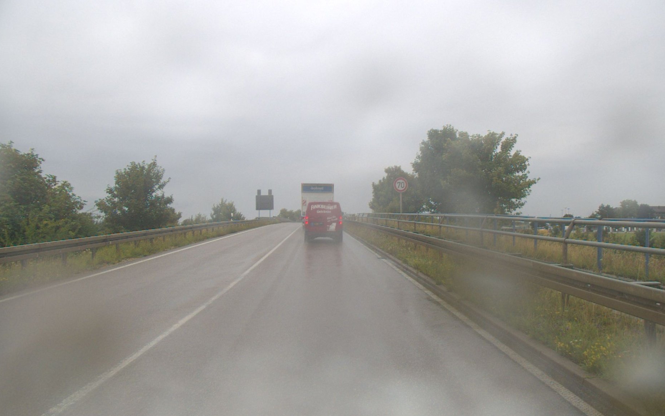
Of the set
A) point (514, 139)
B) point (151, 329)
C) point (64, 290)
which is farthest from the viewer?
point (514, 139)

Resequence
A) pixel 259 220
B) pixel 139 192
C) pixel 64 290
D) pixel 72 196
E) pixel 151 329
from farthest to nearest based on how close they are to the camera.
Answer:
1. pixel 259 220
2. pixel 139 192
3. pixel 72 196
4. pixel 64 290
5. pixel 151 329

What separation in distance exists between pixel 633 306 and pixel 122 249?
56.1ft

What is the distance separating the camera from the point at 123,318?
328 inches

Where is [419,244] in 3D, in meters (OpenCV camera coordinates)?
(2.86, 1.16, 19.10)

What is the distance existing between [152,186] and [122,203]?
2.04 metres

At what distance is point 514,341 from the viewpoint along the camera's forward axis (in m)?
7.85

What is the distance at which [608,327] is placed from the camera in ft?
21.0

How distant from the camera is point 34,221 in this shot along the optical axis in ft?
65.5

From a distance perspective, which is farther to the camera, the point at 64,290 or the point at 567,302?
the point at 64,290

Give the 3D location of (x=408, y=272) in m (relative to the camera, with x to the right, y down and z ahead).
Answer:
(1.88, 1.53, 14.37)

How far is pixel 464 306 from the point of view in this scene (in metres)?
9.51

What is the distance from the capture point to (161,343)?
680 cm

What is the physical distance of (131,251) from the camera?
65.0 feet

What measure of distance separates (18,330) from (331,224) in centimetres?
1980

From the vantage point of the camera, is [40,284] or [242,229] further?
[242,229]

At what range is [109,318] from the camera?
826 centimetres

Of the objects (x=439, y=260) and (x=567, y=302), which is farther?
(x=439, y=260)

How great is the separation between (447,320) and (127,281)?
748cm

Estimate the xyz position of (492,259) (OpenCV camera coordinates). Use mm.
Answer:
(2812, 865, 10138)

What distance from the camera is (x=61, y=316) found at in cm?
856

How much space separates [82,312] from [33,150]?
50.8ft

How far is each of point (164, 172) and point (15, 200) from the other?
18.2 meters
